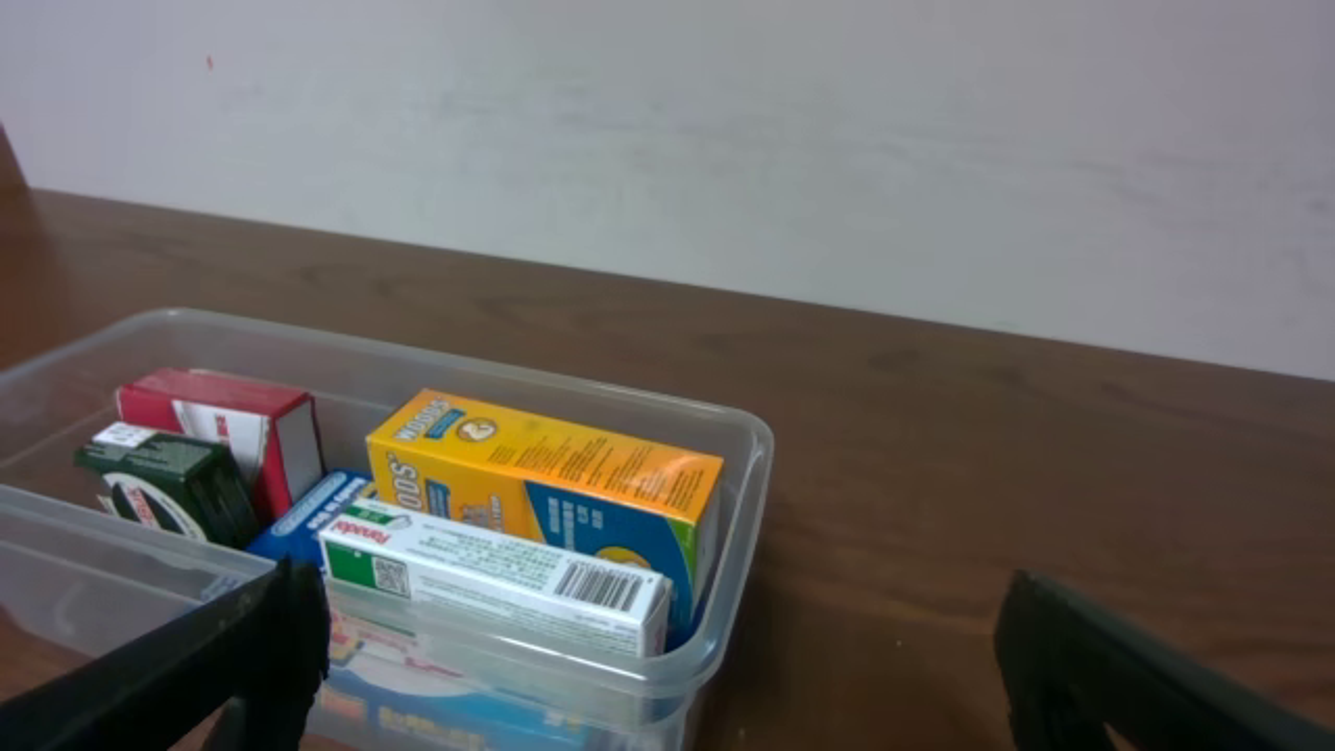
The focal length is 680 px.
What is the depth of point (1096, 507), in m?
0.377
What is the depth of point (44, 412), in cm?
28.9
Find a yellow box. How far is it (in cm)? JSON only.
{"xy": [572, 487], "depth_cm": 24.3}
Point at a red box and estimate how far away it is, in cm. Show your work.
Position in the image: (253, 416)
Edges: (166, 370), (316, 481)
Span in the image = √((316 − 166)² + (481 − 370)²) = 187 px
True span ≈ 8.8 cm
Depth = focal length × true span ÷ span in the image = 680 × 8.8 ÷ 187 = 32.0 cm
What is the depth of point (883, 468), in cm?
40.3
